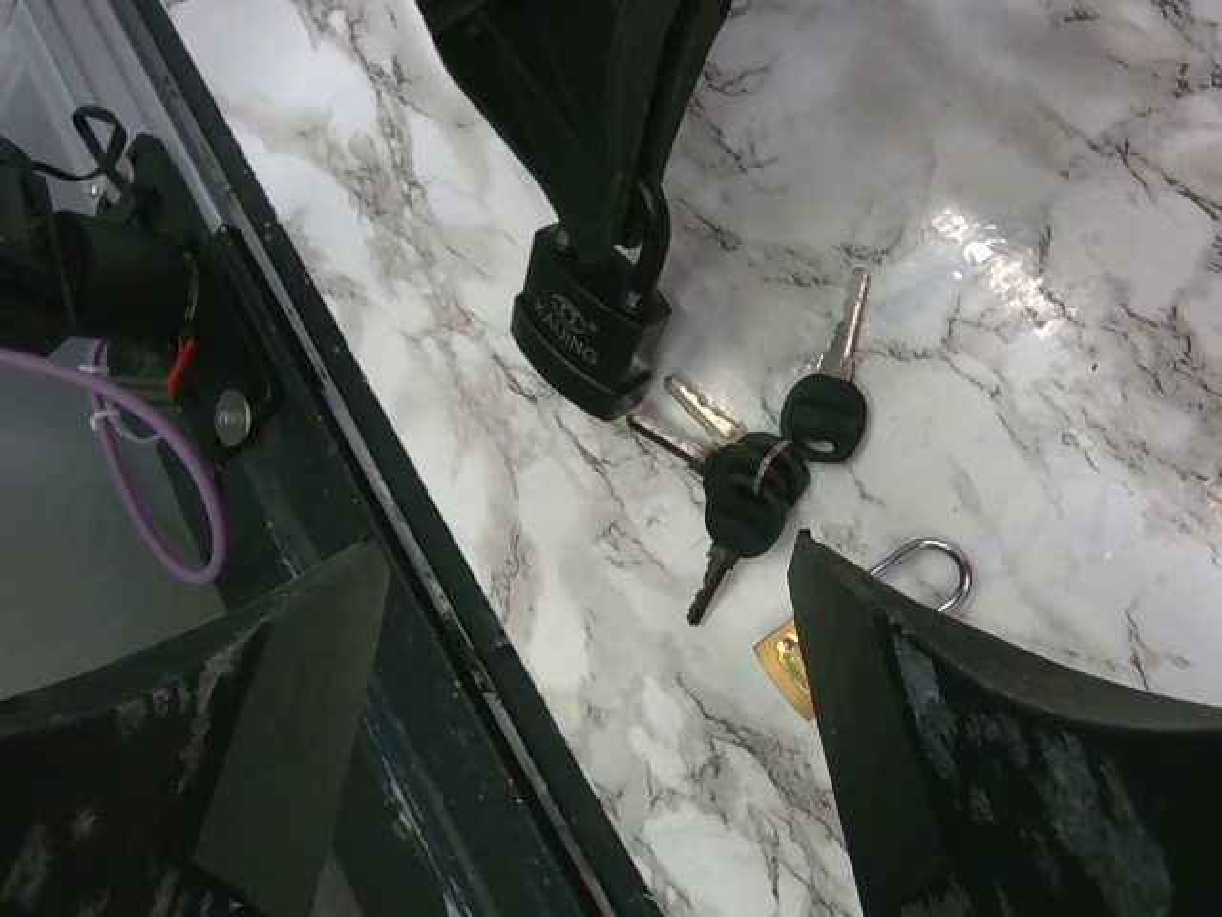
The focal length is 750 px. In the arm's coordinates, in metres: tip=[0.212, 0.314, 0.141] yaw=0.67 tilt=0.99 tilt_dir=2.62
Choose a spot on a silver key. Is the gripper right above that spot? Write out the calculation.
Silver key: pixel (837, 358)
Going straight down, the gripper lands at: (762, 527)
Error right in the picture ≈ 0.022 m
Error up in the picture ≈ 0.055 m
Picture right, in the arm's axes = (cos(yaw), sin(yaw)) = (cos(0.67), sin(0.67)) = (0.784, 0.621)
Picture up, in the arm's axes = (-sin(yaw), cos(yaw)) = (-0.621, 0.784)
Move = error right × picture right + error up × picture up = 0.022 × (0.784, 0.621) + 0.055 × (-0.621, 0.784) = (-0.017, 0.057) m
Goal = tip + move = (0.212, 0.314) + (-0.017, 0.057) = (0.195, 0.371) m
Distance to move = √((-0.017)² + 0.057²) = 0.059 m
Lined up (within 0.02 m)? 0.059 ≥ 0.02, so no
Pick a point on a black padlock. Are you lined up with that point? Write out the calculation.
Black padlock: pixel (587, 325)
Going straight down, the gripper lands at: (762, 527)
Error right in the picture ≈ -0.054 m
Error up in the picture ≈ 0.068 m
Picture right, in the arm's axes = (cos(yaw), sin(yaw)) = (cos(0.67), sin(0.67)) = (0.784, 0.621)
Picture up, in the arm's axes = (-sin(yaw), cos(yaw)) = (-0.621, 0.784)
Move = error right × picture right + error up × picture up = -0.054 × (0.784, 0.621) + 0.068 × (-0.621, 0.784) = (-0.085, 0.020) m
Goal = tip + move = (0.212, 0.314) + (-0.085, 0.020) = (0.127, 0.334) m
Distance to move = √((-0.085)² + 0.020²) = 0.087 m
Lined up (within 0.02 m)? 0.087 ≥ 0.02, so no
